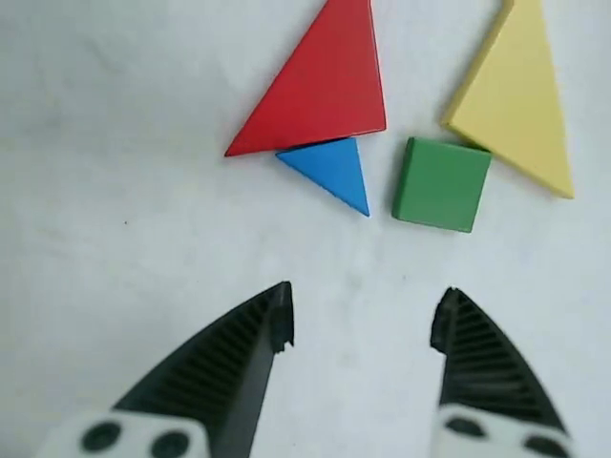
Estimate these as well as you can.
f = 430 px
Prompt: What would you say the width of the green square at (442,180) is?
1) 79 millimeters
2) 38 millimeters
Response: 2

